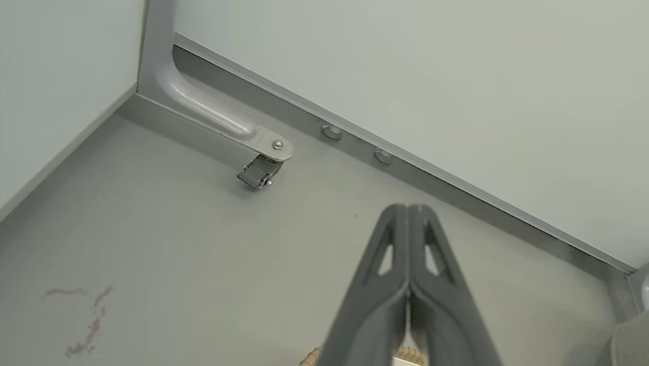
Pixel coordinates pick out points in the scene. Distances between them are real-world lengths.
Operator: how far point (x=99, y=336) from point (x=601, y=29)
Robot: The straight-line distance between point (x=99, y=336) and point (x=601, y=29) is 27 inches.
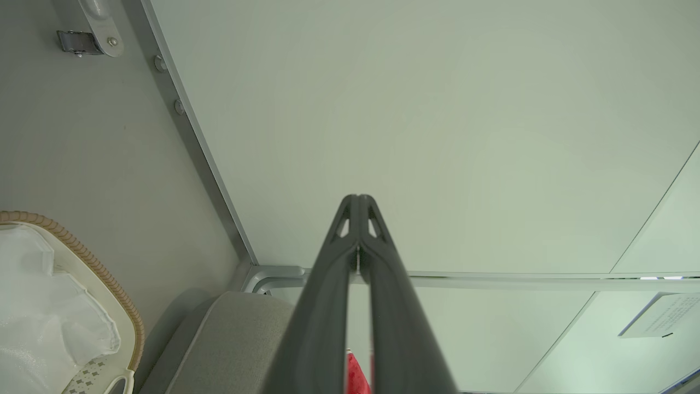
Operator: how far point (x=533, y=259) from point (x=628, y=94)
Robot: The straight-line distance between point (x=533, y=259) and point (x=628, y=94) is 19 inches.
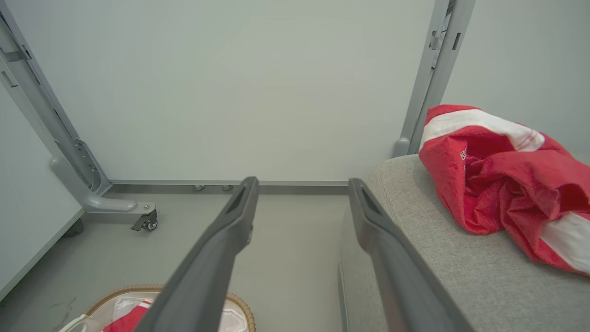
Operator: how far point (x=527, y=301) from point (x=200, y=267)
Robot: The straight-line distance between point (x=527, y=301) and point (x=200, y=267) is 10 inches.
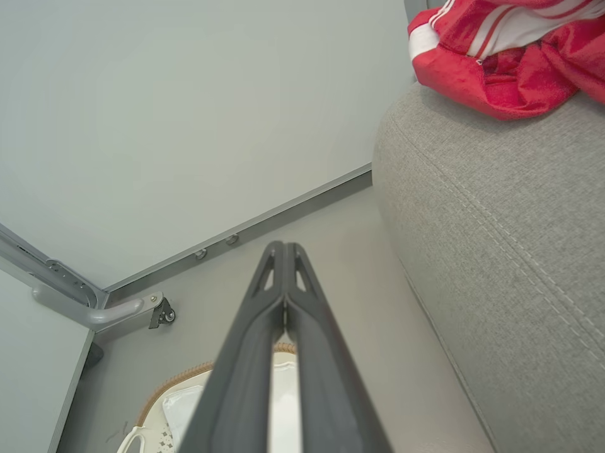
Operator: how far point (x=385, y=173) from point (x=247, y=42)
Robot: The straight-line distance between point (x=385, y=173) and point (x=247, y=42) is 14 inches.
